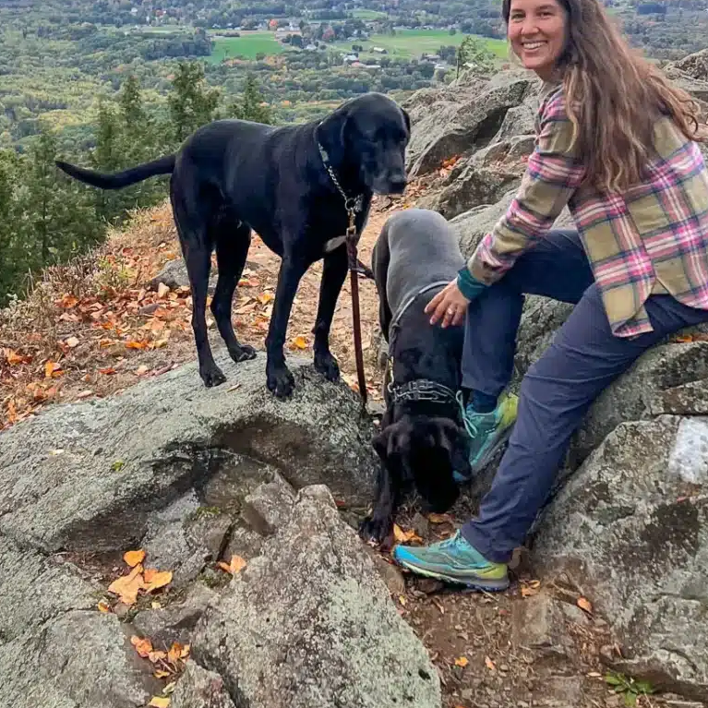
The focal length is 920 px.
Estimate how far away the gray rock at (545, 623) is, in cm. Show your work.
Endpoints: (546, 592), (546, 661)
Physical size ≈ 31.0 cm
Size in pixels = 661 − 592 = 69 px
Distance = focal length × physical size / size in pixels = 920 × 31.0 / 69 = 413.3 cm
